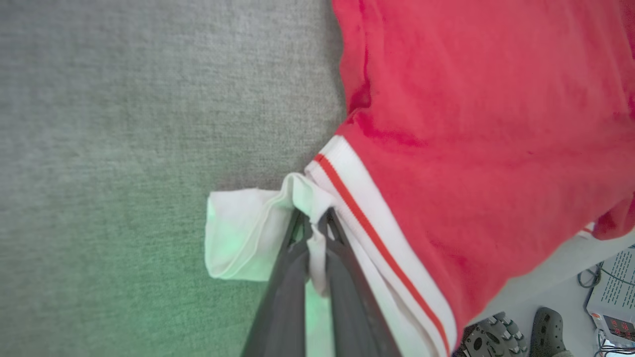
**Which is the closer of the two, the spot at x=154, y=20 or the spot at x=350, y=47?**
The spot at x=154, y=20

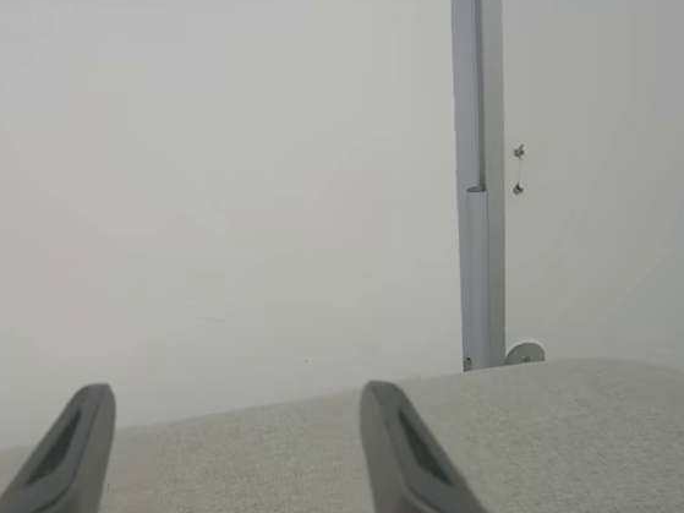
**Which is the closer of the two, the spot at x=326, y=458 or the spot at x=624, y=71?**
The spot at x=326, y=458

